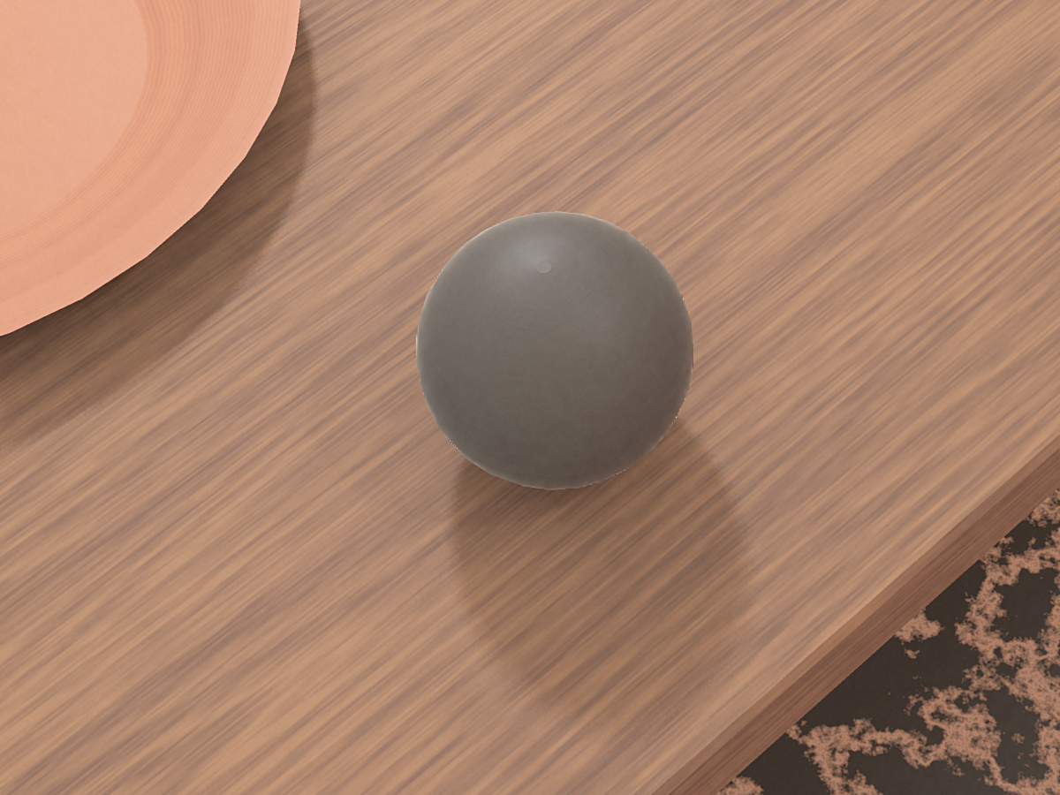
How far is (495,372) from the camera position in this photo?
1.391ft

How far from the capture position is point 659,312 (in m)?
0.43

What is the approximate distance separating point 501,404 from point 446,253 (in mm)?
100

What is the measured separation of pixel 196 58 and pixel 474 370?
0.18 metres

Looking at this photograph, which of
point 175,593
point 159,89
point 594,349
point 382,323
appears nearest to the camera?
point 594,349

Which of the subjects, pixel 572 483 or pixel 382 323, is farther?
pixel 382 323

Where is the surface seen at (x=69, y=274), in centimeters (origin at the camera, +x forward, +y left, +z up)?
(49.9, 12.2, 3.3)

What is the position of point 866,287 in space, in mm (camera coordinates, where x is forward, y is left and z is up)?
(497, -89, 29)

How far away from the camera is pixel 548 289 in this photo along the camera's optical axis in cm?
42.3

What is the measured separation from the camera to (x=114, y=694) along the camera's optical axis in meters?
0.45

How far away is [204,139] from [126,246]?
0.04 m

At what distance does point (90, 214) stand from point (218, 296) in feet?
0.14

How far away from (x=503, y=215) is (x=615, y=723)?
15.4cm

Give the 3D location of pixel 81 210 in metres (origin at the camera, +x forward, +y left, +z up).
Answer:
(0.524, 0.124, 0.052)

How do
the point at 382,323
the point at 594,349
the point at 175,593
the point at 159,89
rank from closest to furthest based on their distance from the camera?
the point at 594,349
the point at 175,593
the point at 382,323
the point at 159,89

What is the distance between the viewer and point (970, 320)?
489 millimetres

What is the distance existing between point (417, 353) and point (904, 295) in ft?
0.44

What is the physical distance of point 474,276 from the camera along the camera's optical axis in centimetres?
43.1

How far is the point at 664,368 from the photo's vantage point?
0.43 m

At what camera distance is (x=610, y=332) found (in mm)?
423

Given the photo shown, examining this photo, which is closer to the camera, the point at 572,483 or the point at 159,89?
the point at 572,483

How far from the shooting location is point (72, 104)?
0.55 metres
